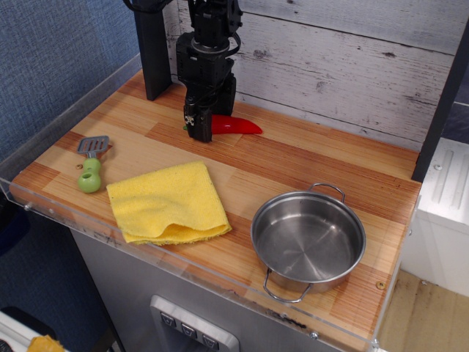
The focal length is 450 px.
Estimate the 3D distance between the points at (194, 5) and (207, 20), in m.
0.024
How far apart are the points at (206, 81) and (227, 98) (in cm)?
5.9
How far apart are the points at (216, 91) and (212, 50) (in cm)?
6.7
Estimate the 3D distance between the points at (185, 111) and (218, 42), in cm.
8.3
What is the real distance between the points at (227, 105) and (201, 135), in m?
0.058
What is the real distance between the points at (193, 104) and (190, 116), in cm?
1.7
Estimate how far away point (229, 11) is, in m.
0.424
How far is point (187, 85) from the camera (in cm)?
48.2
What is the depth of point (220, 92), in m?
0.519
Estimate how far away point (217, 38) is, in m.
0.445
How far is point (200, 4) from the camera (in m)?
0.459
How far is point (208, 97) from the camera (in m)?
0.499
